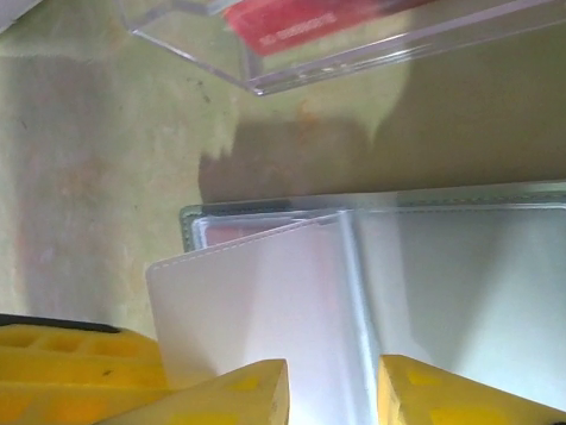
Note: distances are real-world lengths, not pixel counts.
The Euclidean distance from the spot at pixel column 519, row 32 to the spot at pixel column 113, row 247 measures 22.2 cm.
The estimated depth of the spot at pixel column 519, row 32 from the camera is 9.9 cm.
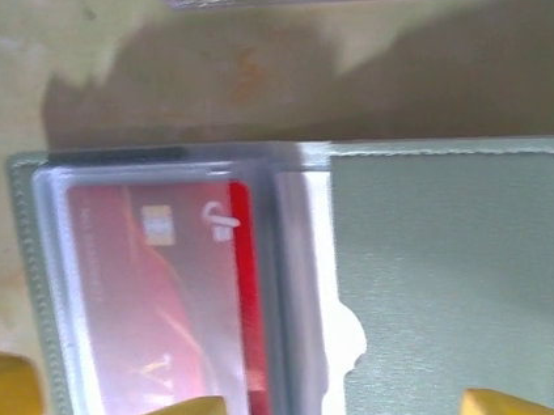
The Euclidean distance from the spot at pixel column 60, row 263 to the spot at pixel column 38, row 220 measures 1.5 cm.
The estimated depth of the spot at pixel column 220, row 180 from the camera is 13.3 cm.
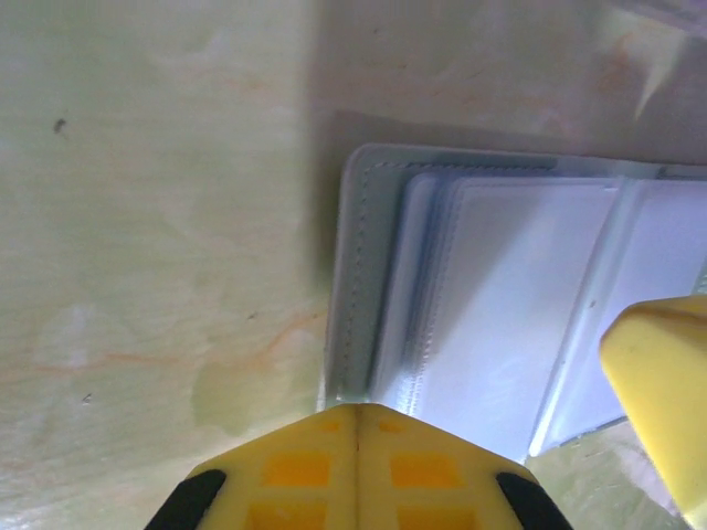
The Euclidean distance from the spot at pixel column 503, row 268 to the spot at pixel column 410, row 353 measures 2.9 cm.
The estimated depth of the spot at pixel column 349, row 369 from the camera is 9.6 cm.
